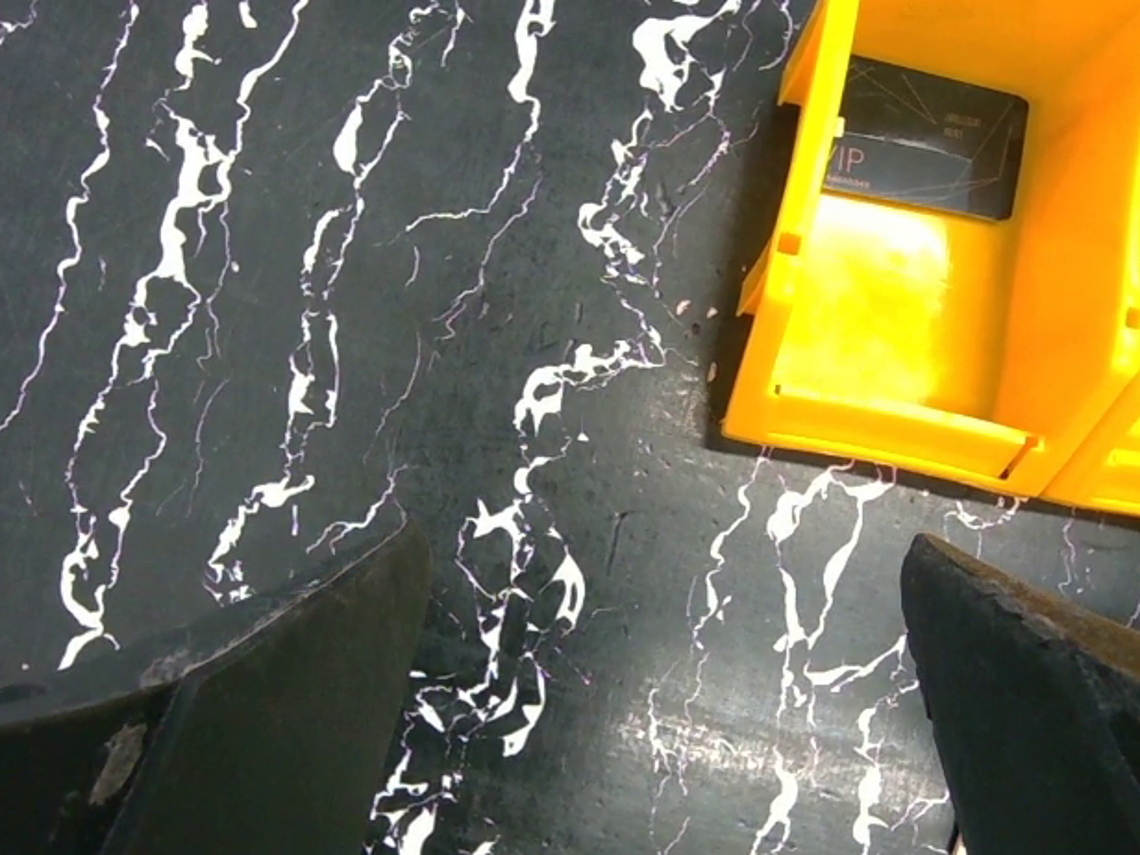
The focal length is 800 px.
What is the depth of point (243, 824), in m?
0.086
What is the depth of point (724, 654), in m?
0.310
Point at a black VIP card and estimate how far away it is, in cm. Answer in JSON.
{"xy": [929, 148], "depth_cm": 32.6}
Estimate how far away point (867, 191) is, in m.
0.323
